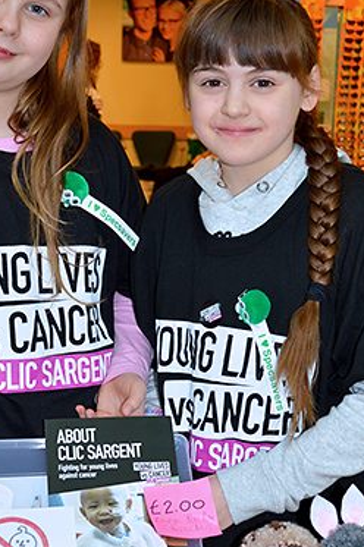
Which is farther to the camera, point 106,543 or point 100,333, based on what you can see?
point 100,333

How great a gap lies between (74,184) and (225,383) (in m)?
0.37

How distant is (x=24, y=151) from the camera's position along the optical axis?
1.50 metres

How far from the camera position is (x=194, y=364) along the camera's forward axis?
148 cm

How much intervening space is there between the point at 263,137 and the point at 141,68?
31.8 feet

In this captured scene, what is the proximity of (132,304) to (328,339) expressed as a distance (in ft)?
1.17

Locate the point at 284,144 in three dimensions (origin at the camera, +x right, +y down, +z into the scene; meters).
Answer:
(0.14, -0.18, 1.49)

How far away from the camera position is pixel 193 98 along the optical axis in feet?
4.82

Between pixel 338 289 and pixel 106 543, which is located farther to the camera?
pixel 338 289

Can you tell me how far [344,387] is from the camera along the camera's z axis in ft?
4.69

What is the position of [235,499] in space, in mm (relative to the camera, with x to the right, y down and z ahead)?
(69, 290, 1325)

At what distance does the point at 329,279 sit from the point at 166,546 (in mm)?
429

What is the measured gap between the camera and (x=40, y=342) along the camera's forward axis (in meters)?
1.48

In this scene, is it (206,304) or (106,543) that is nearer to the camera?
(106,543)

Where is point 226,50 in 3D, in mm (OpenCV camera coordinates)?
(58, -293, 1406)

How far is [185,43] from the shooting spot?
56.8 inches

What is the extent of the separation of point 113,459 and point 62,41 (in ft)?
2.16

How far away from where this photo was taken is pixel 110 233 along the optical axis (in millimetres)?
1589

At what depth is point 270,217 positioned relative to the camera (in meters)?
1.46

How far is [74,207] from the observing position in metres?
1.54

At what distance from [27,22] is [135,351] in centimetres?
51
